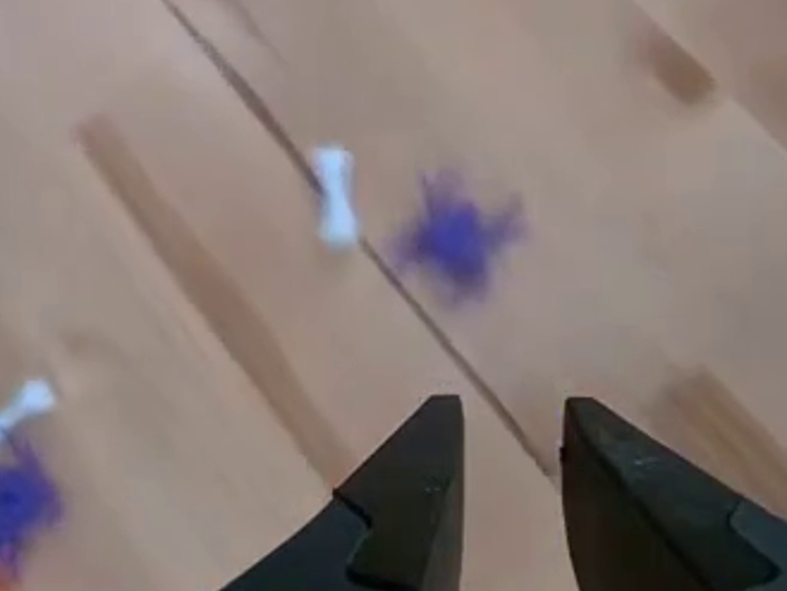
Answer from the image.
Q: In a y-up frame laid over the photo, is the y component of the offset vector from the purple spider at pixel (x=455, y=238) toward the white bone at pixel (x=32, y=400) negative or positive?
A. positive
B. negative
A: B
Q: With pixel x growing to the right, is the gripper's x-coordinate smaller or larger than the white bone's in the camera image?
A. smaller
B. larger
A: B
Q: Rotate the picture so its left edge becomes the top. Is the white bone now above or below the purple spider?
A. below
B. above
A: B
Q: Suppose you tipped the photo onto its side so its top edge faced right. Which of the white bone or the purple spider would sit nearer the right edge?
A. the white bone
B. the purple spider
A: B
